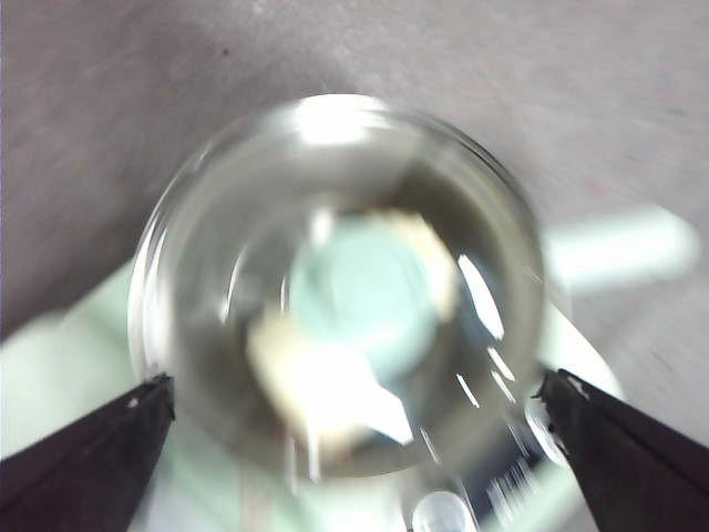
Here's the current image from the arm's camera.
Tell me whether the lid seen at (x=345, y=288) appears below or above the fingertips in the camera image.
Above.
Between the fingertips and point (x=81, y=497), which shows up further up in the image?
The fingertips.
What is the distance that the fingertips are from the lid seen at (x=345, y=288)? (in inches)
1.7in.
